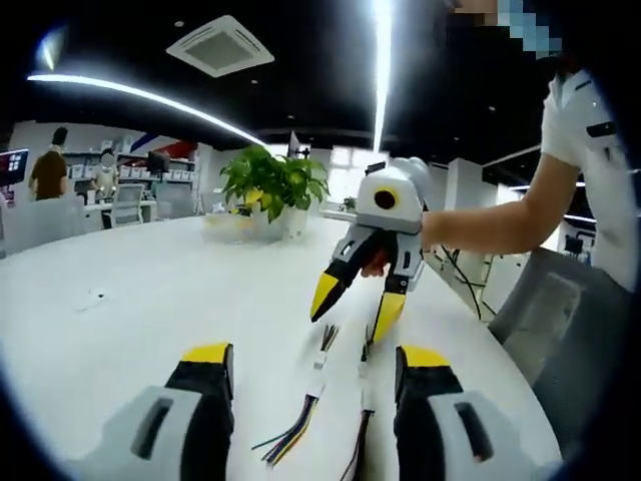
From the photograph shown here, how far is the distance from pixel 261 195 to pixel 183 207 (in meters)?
2.190

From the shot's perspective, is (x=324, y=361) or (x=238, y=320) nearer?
(x=324, y=361)

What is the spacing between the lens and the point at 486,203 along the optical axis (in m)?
4.086

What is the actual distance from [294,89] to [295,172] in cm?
328.3

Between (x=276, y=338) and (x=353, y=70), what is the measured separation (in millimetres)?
3185

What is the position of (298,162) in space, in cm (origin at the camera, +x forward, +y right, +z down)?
(65.6, -6.2, -28.5)

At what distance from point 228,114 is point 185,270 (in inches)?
195.78

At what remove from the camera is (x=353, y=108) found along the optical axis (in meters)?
3.343

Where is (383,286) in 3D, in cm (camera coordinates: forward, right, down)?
(42.0, 13.6, 7.6)

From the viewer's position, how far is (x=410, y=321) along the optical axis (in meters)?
0.284

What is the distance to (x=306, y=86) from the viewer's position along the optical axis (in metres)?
2.688

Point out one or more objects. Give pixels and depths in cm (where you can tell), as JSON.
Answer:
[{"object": "white table", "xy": [130, 291]}, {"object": "ceiling vent", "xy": [220, 44]}, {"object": "potted plant", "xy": [272, 184], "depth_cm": 61.5}]

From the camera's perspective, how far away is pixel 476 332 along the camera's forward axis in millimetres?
247

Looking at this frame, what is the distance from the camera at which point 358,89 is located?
8.561 feet

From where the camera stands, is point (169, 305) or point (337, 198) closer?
point (169, 305)

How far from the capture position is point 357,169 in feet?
18.213

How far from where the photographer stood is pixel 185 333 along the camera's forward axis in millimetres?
187
